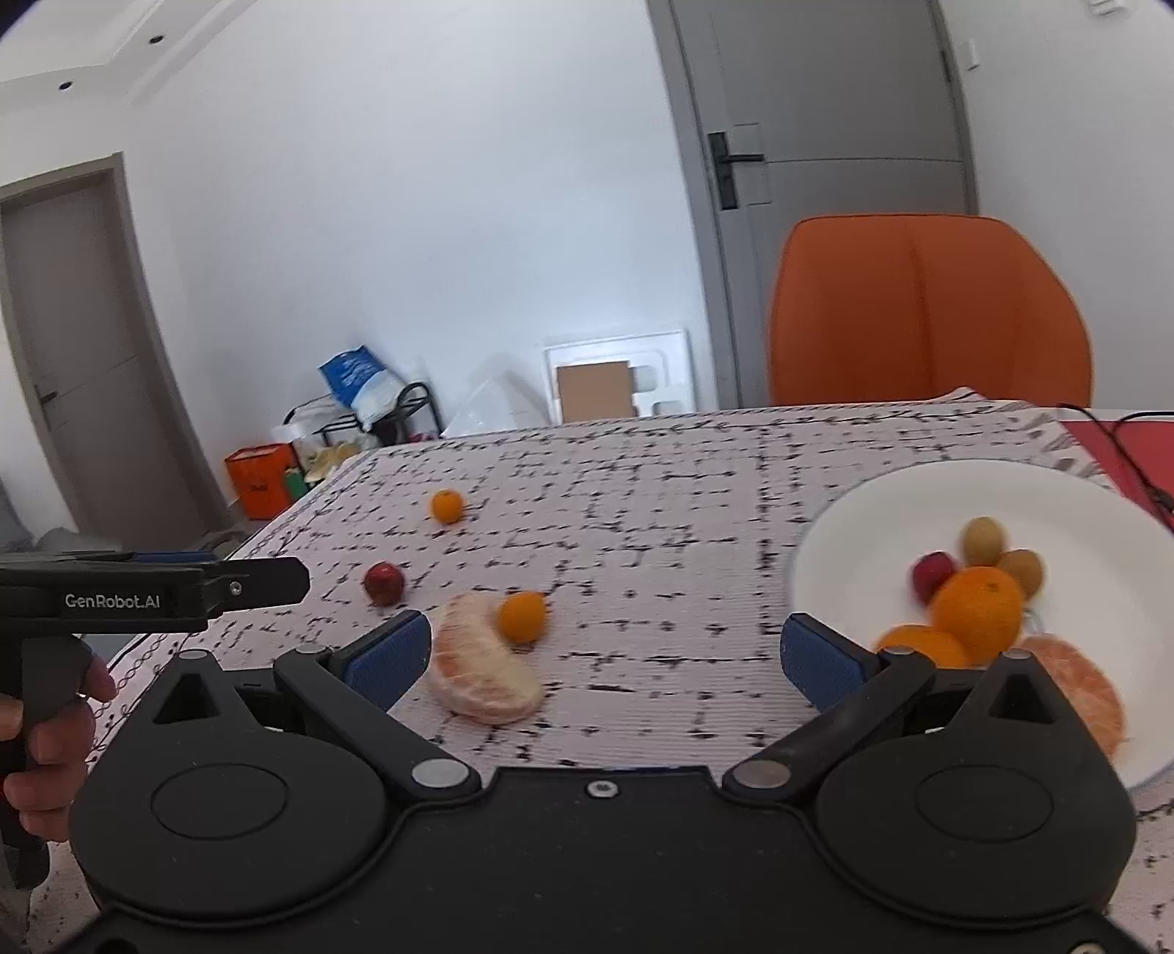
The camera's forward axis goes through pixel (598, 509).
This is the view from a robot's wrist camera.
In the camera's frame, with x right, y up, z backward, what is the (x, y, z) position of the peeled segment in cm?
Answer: [-5.1, -8.2, -22.5]
